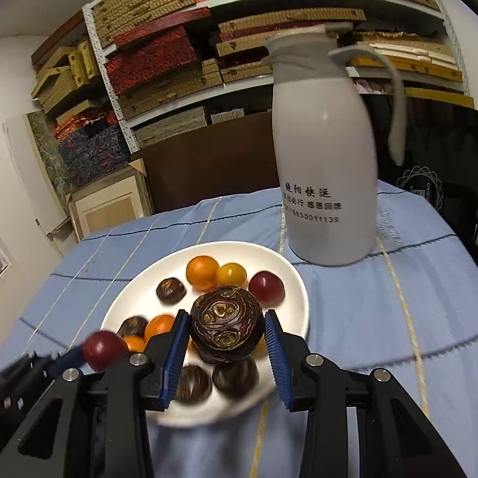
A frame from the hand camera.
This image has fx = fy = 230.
Question: Rotating the picture 90 degrees counterclockwise, which would sit farther right, the jug or the orange at (201, 269)?
Answer: the orange

Question: Treated as a south-up map, would the orange at (201, 269) lie to the north of the jug?
Answer: yes

Question: To slide the orange at (201, 269) horizontally in the image until it touches the jug, which way does the orange at (201, 269) move, left or right?
Answer: right

Question: Is there more horizontal room between the jug and the right edge of the photo than between it and the left edge?
Answer: no

